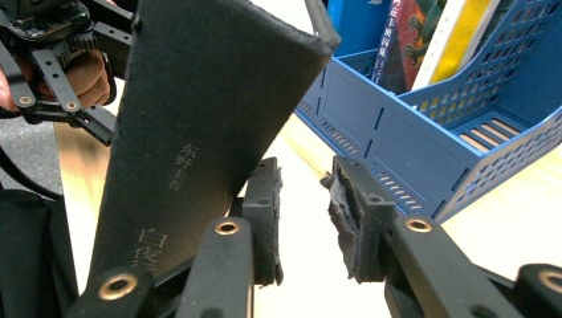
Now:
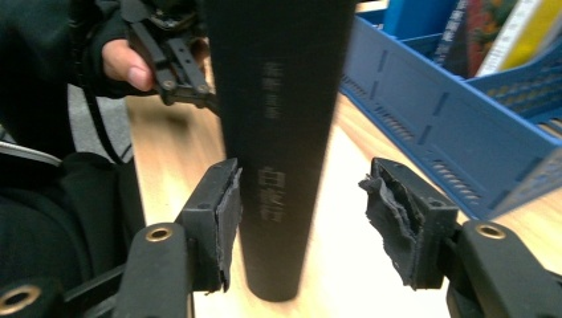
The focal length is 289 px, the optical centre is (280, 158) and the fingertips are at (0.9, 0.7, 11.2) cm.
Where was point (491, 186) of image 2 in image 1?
[429, 196]
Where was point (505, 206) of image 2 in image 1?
[445, 214]
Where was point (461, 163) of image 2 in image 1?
[403, 175]
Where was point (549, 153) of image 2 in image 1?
[475, 163]
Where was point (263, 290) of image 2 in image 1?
out of view
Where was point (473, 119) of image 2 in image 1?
[408, 133]
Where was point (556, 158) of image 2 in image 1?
[482, 168]
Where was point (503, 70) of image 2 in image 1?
[432, 84]
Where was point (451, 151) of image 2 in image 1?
[392, 164]
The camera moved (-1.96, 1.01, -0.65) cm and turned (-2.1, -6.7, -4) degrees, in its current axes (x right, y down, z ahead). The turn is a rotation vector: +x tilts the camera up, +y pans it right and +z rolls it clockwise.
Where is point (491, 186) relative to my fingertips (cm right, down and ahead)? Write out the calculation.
Match in image 1: (429, 196)
Lens distortion: small
Corrected for the turn = (429, 196) rotated by (2.1, 6.7, 4) degrees = (471, 200)
Shift in x = 471 - 491 = -20 px
Pixels from centre = 471 - 280 = 191 px
Depth = (focal length · move right - pixels from centre · move ahead) / shift = (289 · (-1.96) - 191 · (-0.65)) / (-20) = (-566.44 - (-124.15)) / (-20) = -442.29 / (-20) = 22.1 cm
Right of the camera ≈ 16.3 cm
Down from the camera ≈ 2.1 cm
From the fingertips = (right, down, depth) - fingertips = (16.3, 2.1, 22.1) - (0.9, 0.7, 11.2) = (15.4, 1.4, 10.9) cm
Would closing now pinch that exact spot? no
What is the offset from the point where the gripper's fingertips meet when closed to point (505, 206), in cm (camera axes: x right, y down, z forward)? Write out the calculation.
Match in image 1: (445, 214)
Lens distortion: small
Corrected for the turn = (445, 214) rotated by (2.1, 6.7, 4) degrees = (487, 220)
Shift in x = 487 - 505 = -18 px
Pixels from centre = 487 - 280 = 207 px
Depth = (focal length · move right - pixels from centre · move ahead) / shift = (289 · (-1.96) - 207 · (-0.65)) / (-18) = (-566.44 - (-134.55)) / (-18) = -431.89 / (-18) = 24.0 cm
Right of the camera ≈ 18.9 cm
Down from the camera ≈ 4.0 cm
From the fingertips = (right, down, depth) - fingertips = (18.9, 4.0, 24.0) - (0.9, 0.7, 11.2) = (18.0, 3.3, 12.8) cm
Would closing now pinch that exact spot? no
